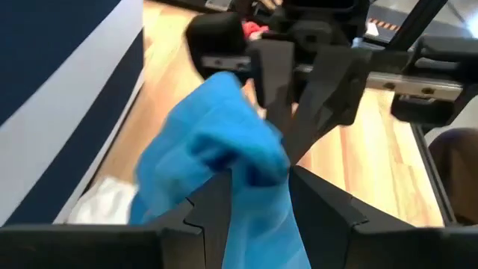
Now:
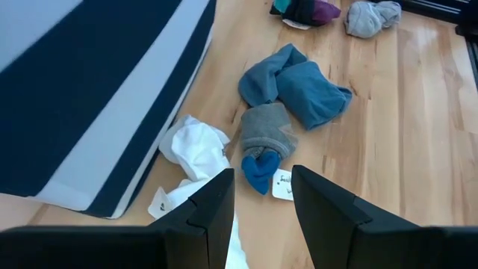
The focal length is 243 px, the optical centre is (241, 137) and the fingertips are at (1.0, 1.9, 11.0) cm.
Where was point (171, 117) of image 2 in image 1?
[86, 181]
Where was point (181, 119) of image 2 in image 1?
[98, 182]
